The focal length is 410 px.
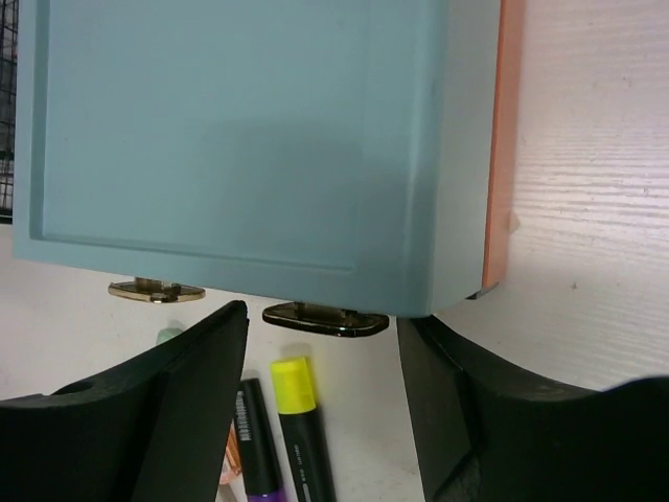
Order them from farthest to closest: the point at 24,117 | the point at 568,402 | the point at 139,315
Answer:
the point at 139,315 > the point at 24,117 > the point at 568,402

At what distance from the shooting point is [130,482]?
67mm

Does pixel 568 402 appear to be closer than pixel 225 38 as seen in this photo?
Yes

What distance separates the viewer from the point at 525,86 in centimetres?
20.5

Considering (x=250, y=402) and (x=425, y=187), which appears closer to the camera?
(x=425, y=187)

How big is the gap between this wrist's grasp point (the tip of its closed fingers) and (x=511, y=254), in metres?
0.112

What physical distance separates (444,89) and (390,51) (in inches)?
0.52

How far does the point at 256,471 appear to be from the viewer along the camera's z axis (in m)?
0.269

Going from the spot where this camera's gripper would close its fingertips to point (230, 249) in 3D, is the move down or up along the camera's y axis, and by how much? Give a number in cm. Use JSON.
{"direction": "up", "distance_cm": 2.0}

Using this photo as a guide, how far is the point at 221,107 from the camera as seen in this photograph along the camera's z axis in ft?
0.355

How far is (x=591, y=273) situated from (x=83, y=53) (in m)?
0.226

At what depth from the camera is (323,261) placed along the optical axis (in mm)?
92

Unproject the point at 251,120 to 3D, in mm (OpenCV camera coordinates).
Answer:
(-21, -33, 103)

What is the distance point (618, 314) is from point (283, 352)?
191mm

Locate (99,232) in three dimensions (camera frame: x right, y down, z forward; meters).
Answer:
(-0.077, -0.007, 0.134)

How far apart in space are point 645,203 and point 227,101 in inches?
7.16

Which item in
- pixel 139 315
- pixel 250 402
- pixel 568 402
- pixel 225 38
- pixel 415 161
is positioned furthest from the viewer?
pixel 139 315

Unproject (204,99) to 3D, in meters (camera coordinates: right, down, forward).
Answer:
(-0.036, -0.042, 0.111)

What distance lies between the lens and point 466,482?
72mm

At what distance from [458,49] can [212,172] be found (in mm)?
67

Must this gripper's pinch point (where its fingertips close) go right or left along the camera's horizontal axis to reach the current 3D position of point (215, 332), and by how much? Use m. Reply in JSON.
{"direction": "left", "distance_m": 0.027}

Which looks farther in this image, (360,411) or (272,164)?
(360,411)

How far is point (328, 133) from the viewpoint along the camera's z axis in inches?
3.62

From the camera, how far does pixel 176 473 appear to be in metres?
0.083

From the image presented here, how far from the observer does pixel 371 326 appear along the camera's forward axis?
0.124 metres

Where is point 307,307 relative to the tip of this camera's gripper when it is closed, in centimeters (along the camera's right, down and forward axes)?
(-0.4, -0.3, -2.3)

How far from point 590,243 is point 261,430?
22.5cm
